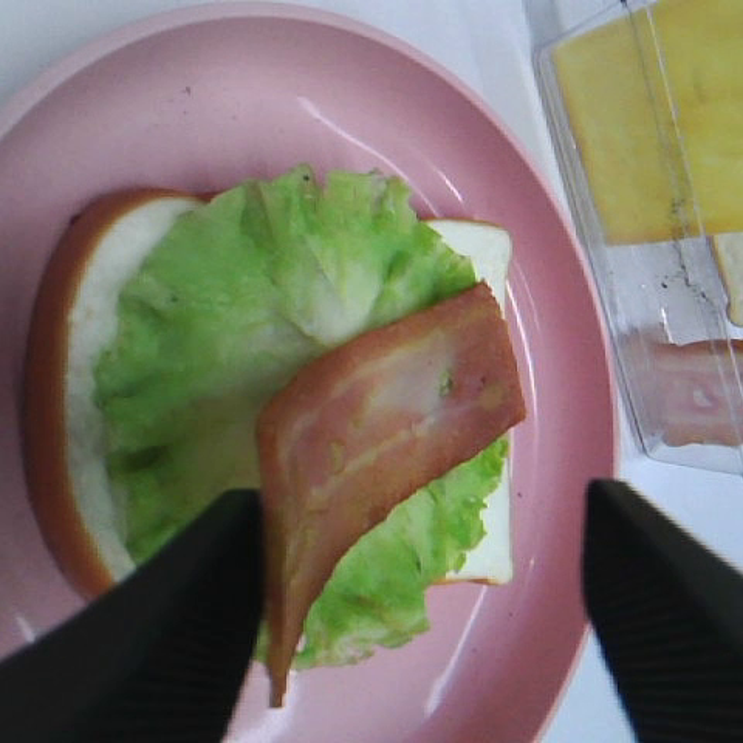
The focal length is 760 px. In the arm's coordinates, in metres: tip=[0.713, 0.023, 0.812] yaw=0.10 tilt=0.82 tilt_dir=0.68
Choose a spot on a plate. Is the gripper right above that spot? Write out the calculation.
Plate: at (209, 96)
Spot straight below the gripper: (292, 507)
Error right in the image ~ 0.002 m
Error up in the image ~ 0.090 m
Image right, in the arm's axes = (cos(yaw), sin(yaw)) = (cos(0.10), sin(0.10)) = (0.995, 0.100)
Image up, in the arm's axes = (-sin(yaw), cos(yaw)) = (-0.100, 0.995)
Move = error right * image right + error up * image up = 0.002 * (0.995, 0.100) + 0.090 * (-0.100, 0.995) = (-0.007, 0.090) m
New position = tip + move = (0.713, 0.023) + (-0.007, 0.090) = (0.706, 0.113) m
Length of the move = sqrt((-0.007)**2 + 0.090**2) = 0.090 m
Lined up (within 0.02 m)? 0.090 >= 0.02, so no
